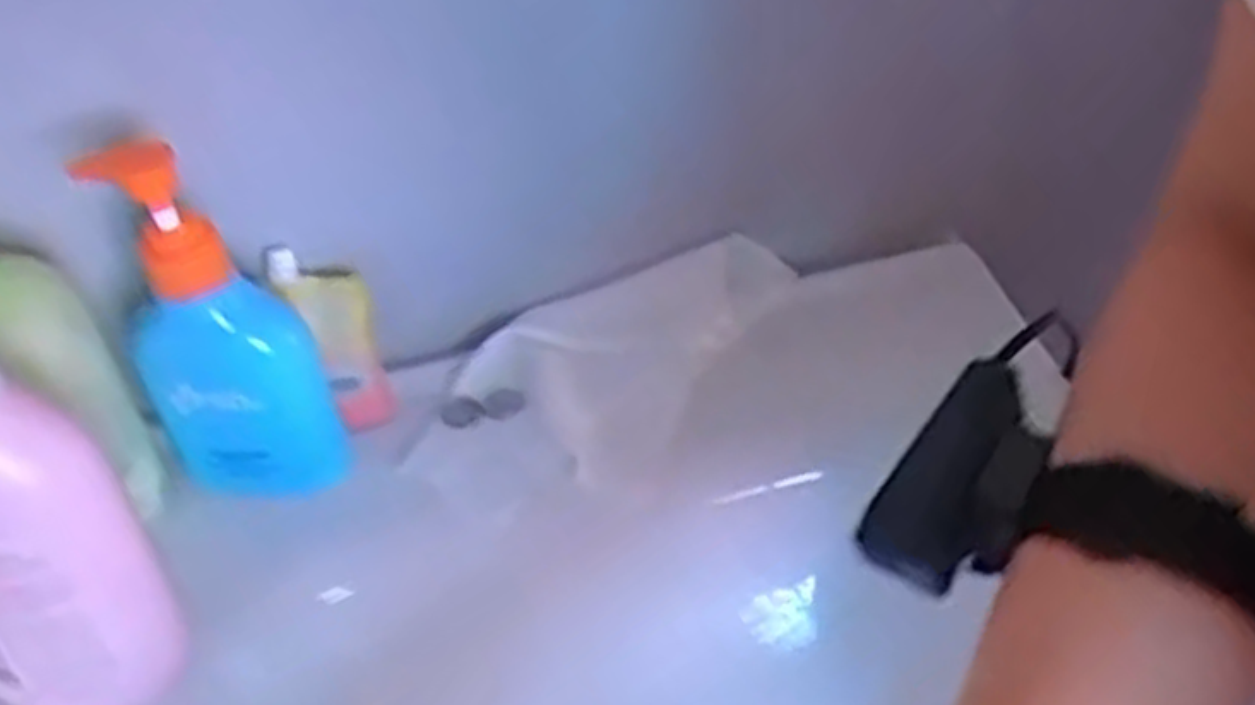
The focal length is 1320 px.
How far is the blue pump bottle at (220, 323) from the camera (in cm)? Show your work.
Edges: (133, 137), (287, 496)
Physical size ≈ 16.0 cm
Size in the image = √((287 − 133)² + (496 − 137)²) = 391 px
Distance from the camera = focal length × physical size ÷ size in the image = 1320 × 16.0 ÷ 391 = 54.0 cm
